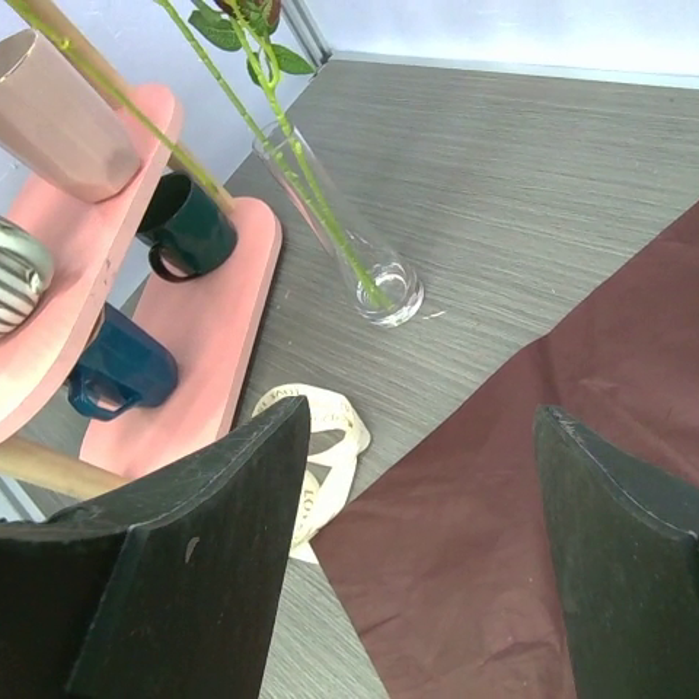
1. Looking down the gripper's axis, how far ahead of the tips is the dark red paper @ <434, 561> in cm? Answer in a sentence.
Ignoring sideways offset, the dark red paper @ <434, 561> is ahead of the fingertips along the gripper's axis by 6.9cm.
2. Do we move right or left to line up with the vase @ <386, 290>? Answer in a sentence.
From the hand's current position, the vase @ <386, 290> is to the left.
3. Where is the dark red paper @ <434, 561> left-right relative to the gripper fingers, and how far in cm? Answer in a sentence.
The left-right offset of the dark red paper @ <434, 561> with respect to the end effector is 0.7cm to the right.
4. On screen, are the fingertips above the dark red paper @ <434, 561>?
Yes.
